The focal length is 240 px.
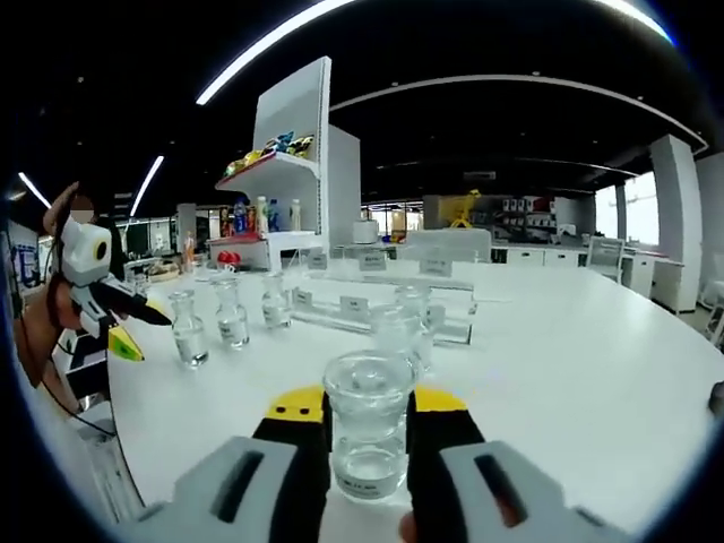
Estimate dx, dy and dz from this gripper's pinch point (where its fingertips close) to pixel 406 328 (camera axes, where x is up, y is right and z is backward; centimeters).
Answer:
(1.8, 1.2, -2.8)

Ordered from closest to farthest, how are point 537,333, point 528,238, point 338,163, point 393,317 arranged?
point 393,317
point 537,333
point 338,163
point 528,238

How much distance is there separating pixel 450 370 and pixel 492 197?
18.111 ft

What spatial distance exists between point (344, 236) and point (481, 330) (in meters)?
3.166

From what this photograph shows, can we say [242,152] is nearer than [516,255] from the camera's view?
No

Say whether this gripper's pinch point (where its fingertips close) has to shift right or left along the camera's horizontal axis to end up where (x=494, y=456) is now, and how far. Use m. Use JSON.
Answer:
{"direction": "right", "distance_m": 0.023}

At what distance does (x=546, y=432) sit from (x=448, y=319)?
197 mm

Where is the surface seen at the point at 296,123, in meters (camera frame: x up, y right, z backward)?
(0.905, -0.454, -1.199)

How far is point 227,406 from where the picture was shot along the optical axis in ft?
0.551

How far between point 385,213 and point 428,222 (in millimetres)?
1023

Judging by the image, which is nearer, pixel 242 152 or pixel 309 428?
pixel 309 428

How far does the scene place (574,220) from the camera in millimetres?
3690

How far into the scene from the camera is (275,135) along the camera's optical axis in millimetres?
1304

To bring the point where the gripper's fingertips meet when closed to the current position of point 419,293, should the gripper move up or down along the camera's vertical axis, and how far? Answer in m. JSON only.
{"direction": "up", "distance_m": 0.035}

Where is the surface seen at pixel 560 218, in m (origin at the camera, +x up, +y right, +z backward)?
(1.160, 4.096, -3.885)

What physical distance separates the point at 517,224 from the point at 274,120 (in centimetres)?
507.5

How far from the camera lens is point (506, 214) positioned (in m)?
4.640

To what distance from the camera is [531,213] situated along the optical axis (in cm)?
433.3

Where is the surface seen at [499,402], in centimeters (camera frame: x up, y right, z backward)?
(-11.8, 11.6, -17.0)

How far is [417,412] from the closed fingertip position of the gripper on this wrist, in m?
0.051

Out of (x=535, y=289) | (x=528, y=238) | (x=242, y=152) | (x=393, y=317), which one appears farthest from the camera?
(x=528, y=238)

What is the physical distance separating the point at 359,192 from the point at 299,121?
253.2cm

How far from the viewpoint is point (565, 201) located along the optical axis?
376.9cm

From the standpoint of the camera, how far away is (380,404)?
8.0 cm

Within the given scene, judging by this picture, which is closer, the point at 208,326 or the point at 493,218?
the point at 208,326

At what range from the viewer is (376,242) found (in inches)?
117.33

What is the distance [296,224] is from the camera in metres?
1.203
